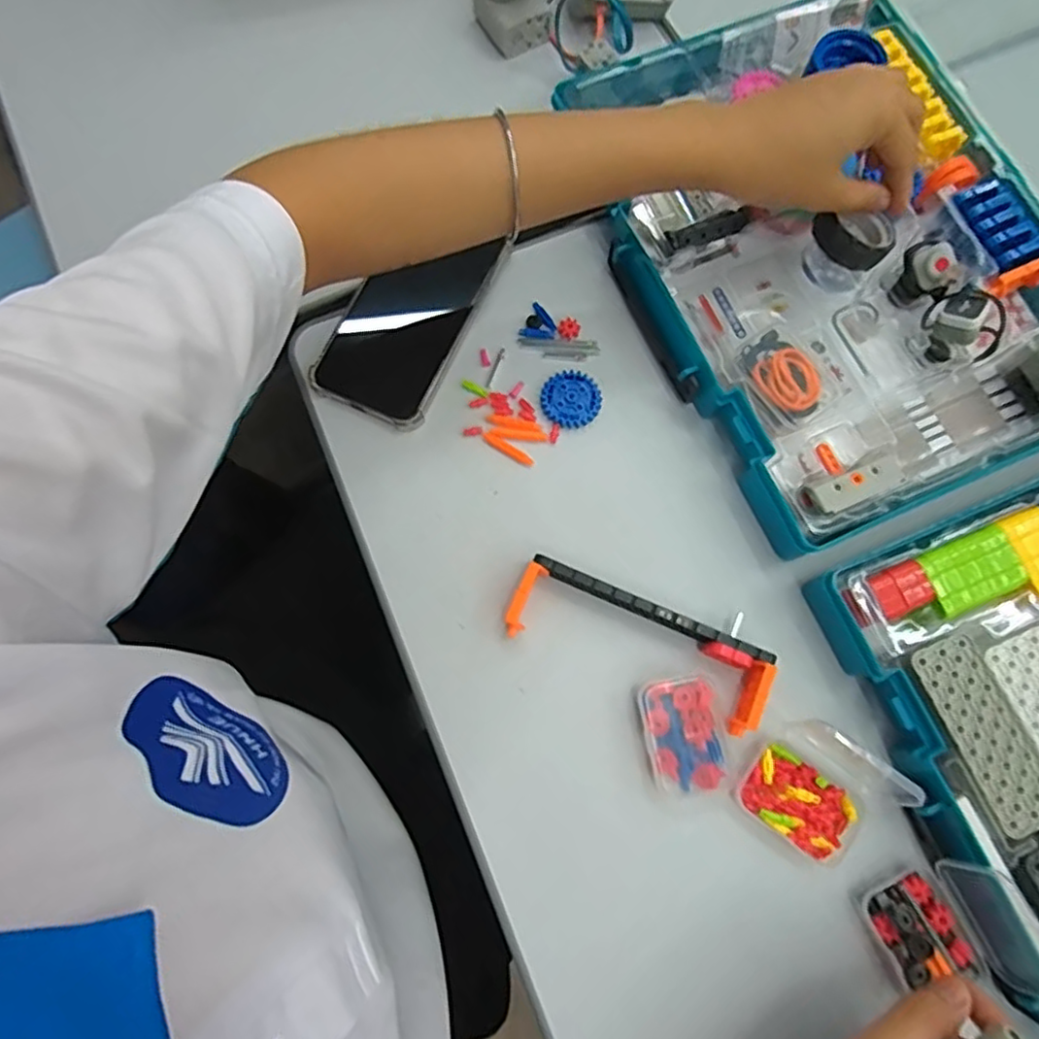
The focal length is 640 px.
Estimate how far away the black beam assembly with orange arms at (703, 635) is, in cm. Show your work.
Edges: (513, 590), (767, 702)
Physical size ≈ 16.4 cm
Apparent size = √((767 − 513)² + (702 − 590)²) = 278 px
Depth = focal length × physical size ÷ apparent size = 640 × 16.4 ÷ 278 = 37.8 cm
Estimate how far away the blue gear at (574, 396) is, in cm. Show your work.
Edges: (539, 400), (602, 400)
Physical size ≈ 4.2 cm
Apparent size = 602 − 539 = 63 px
Depth = focal length × physical size ÷ apparent size = 640 × 4.2 ÷ 63 = 42.7 cm
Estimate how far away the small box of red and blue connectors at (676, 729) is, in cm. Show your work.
Edges: (672, 679), (692, 793)
Physical size ≈ 6.6 cm
Apparent size = √((692 − 672)² + (793 − 679)²) = 116 px
Depth = focal length × physical size ÷ apparent size = 640 × 6.6 ÷ 116 = 36.4 cm
